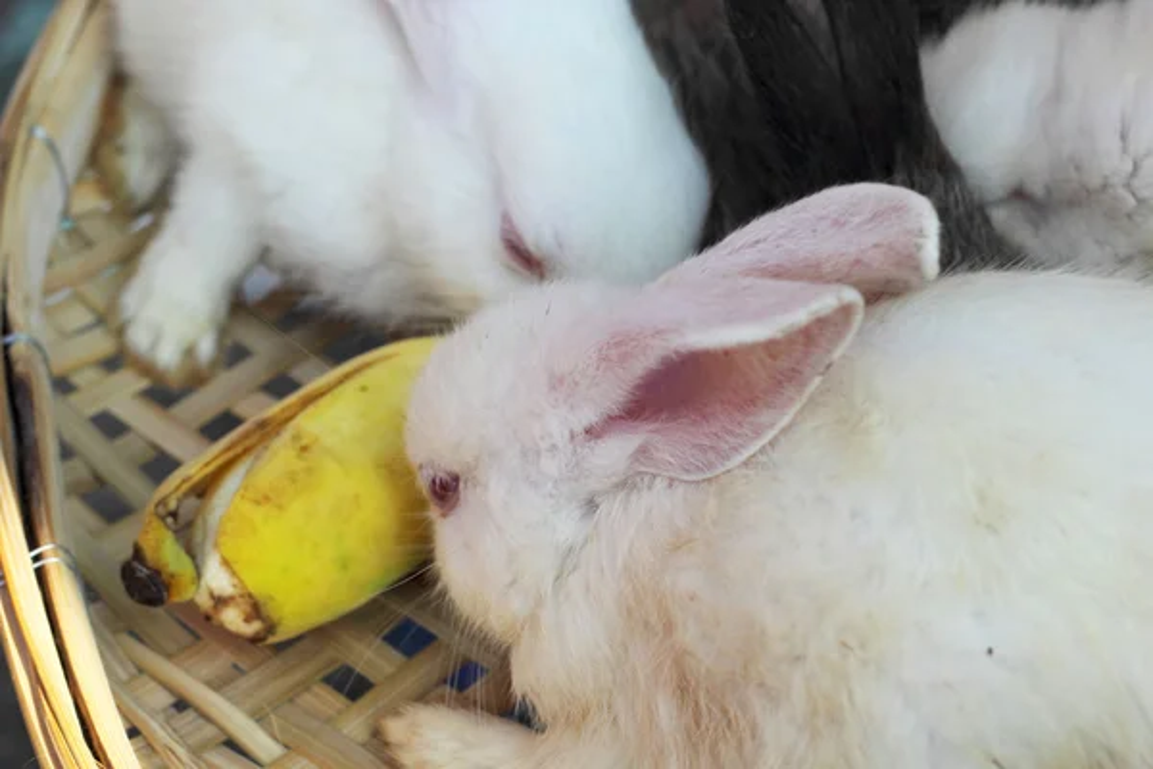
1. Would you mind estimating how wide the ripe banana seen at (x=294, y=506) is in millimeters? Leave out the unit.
47
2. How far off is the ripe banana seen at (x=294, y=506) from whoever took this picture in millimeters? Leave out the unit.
403
